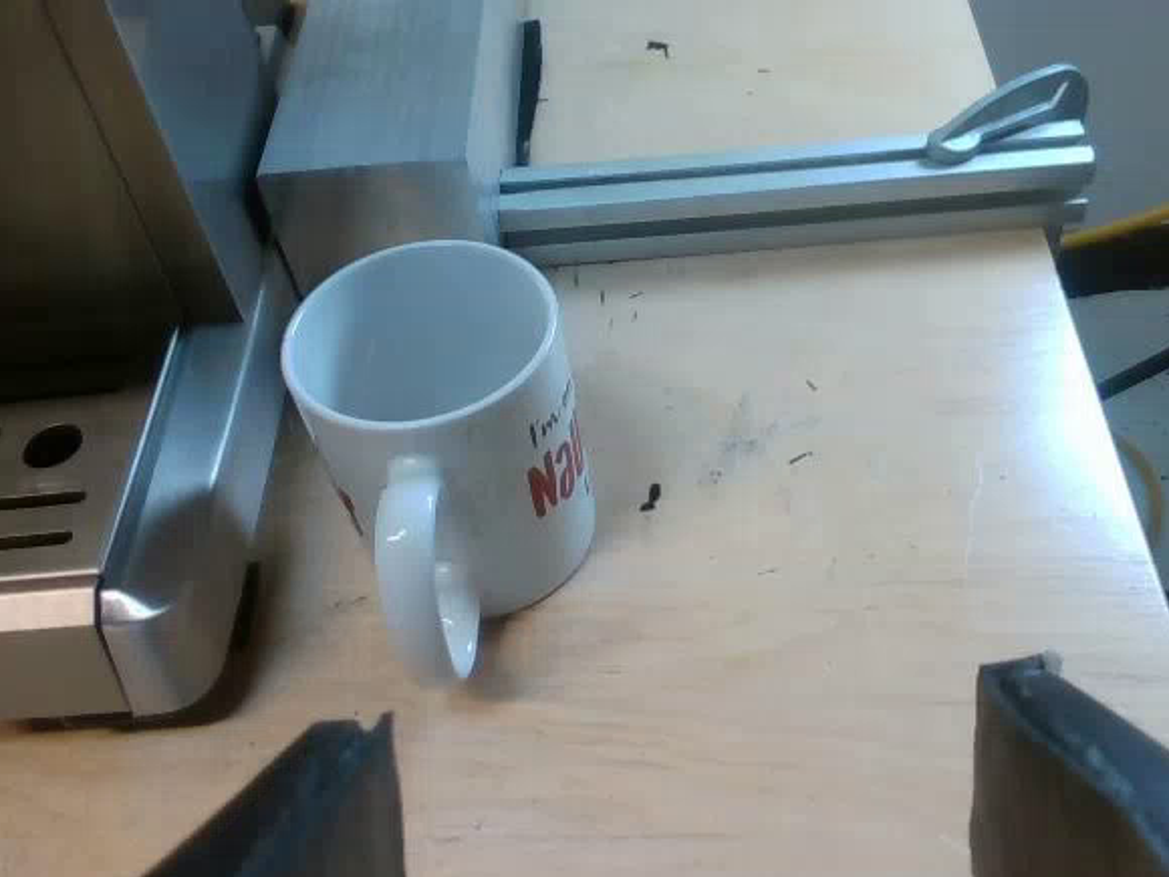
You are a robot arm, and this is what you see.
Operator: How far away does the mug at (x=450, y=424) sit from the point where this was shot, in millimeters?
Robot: 339
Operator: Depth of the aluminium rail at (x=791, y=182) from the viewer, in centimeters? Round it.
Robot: 50
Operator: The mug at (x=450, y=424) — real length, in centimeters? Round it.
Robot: 12
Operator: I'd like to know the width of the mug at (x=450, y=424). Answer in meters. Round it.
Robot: 0.08
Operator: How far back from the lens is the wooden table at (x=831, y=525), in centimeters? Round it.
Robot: 42
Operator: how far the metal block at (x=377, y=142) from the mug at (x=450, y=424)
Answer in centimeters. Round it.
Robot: 16
